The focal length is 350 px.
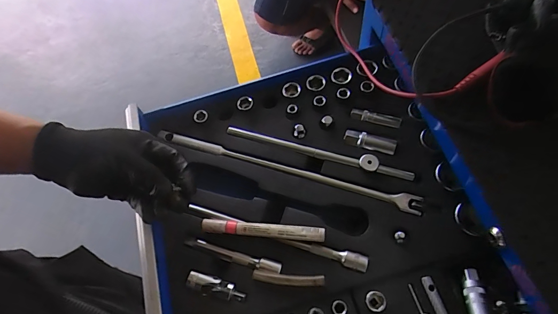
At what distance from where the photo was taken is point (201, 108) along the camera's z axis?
47.7 centimetres

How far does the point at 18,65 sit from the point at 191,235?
1908 mm

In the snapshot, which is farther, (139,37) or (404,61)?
(139,37)

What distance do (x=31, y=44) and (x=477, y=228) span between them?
6.935ft

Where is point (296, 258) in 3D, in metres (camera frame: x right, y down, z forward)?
(0.020, 0.115, 0.397)

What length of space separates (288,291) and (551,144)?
0.985ft

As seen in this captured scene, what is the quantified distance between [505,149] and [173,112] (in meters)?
0.397

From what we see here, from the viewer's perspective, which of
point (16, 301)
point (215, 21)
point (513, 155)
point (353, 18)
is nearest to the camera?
point (513, 155)

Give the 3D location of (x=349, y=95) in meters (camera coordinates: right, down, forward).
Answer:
(0.094, -0.082, 0.464)

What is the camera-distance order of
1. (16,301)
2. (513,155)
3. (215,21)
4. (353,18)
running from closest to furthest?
(513,155), (16,301), (353,18), (215,21)

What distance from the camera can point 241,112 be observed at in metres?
0.481

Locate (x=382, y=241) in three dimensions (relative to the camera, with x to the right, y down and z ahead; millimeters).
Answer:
(117, 96, 395)

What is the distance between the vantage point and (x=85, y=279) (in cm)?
45.1

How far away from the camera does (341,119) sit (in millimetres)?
459

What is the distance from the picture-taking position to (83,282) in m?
0.443

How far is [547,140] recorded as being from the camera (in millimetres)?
333

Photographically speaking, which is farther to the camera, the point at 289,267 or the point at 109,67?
the point at 109,67

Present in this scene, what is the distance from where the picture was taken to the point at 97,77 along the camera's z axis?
1.679 meters

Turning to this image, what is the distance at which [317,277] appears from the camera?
37.7 centimetres

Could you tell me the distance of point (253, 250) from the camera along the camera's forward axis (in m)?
0.407

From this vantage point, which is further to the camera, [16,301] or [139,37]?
[139,37]

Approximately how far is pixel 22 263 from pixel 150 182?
0.187 meters

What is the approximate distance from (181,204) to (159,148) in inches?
2.72
